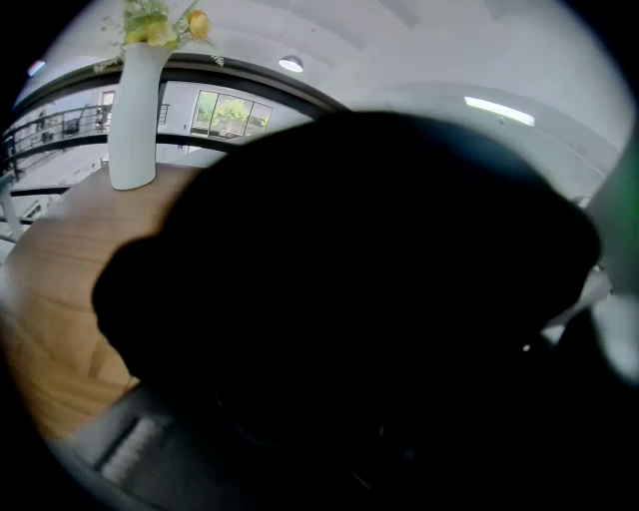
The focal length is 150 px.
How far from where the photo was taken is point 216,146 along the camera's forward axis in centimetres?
33.2

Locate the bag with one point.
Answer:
[379, 251]

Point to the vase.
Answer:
[135, 111]
